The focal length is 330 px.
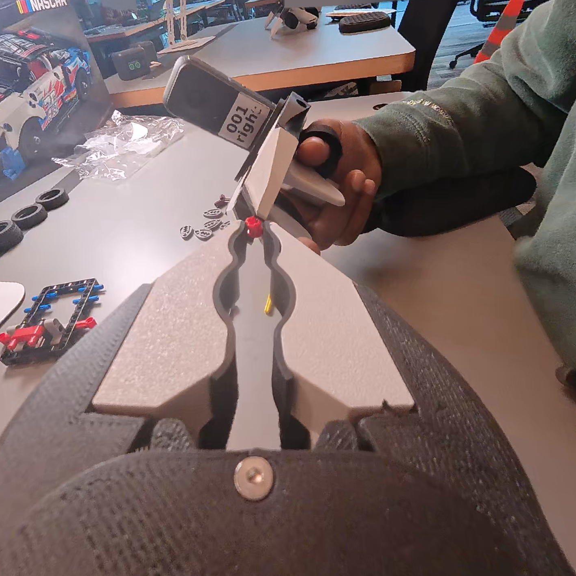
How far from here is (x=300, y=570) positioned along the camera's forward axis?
4.6cm

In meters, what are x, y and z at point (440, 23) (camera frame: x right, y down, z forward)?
(0.425, -0.745, 0.886)

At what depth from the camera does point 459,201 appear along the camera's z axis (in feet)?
1.075

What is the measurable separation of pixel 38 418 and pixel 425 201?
13.65 inches

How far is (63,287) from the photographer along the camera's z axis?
31.0 cm

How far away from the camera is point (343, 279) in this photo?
101 mm

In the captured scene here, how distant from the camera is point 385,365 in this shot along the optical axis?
7.7cm

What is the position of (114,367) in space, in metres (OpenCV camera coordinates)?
(-0.038, 0.017, 0.070)

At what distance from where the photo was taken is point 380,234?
0.335 metres

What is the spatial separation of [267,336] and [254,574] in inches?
8.54

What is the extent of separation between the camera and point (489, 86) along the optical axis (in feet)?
1.014

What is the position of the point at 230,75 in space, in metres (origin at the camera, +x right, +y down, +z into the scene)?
(-0.120, -0.448, 0.633)

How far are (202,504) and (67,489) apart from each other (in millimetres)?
20

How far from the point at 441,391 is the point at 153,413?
58 millimetres

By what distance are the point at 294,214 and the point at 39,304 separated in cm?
26.2

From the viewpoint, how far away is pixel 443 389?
7.4 centimetres

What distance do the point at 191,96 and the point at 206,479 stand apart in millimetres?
262

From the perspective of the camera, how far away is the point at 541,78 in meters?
0.283
